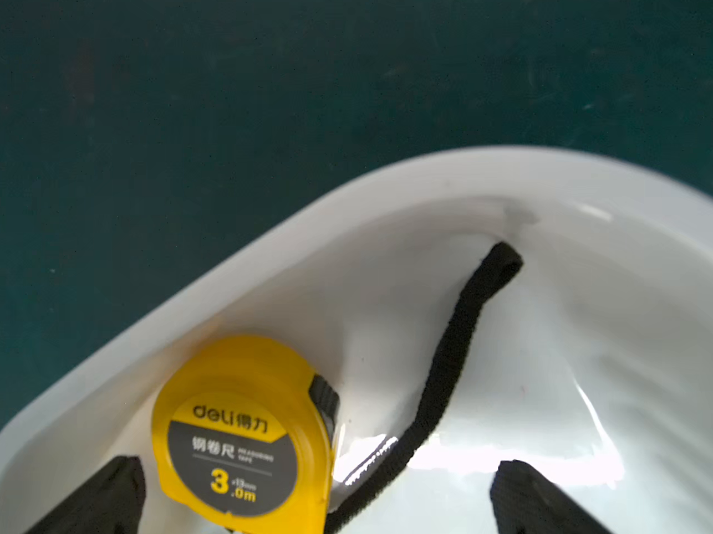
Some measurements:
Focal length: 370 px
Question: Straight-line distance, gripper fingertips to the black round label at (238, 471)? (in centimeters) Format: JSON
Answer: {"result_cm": 2.6}

